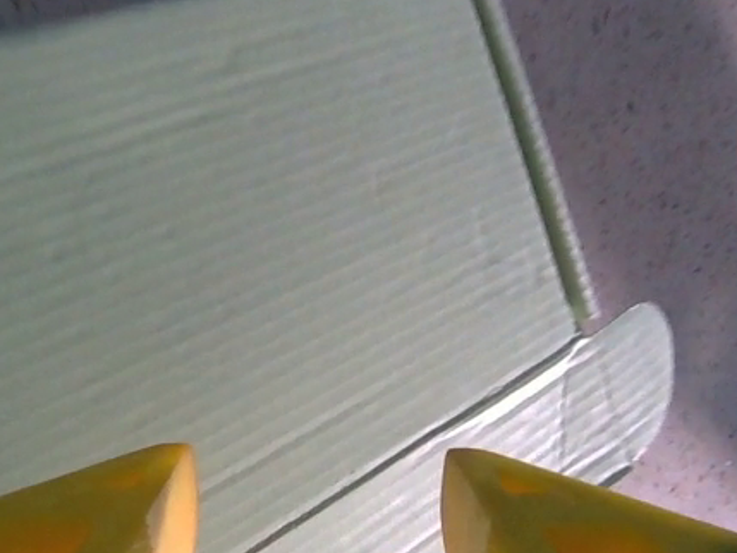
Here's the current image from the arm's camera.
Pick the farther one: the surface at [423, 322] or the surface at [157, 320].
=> surface at [423, 322]
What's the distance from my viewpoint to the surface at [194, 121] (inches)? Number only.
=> 4.8
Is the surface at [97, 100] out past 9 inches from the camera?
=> Nope
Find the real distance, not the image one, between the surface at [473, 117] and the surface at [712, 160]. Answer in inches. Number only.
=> 6.4
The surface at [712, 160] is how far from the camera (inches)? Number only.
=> 10.8
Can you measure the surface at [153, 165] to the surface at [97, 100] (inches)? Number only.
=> 0.6
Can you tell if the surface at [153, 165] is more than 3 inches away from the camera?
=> Yep
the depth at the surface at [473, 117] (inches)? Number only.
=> 6.1
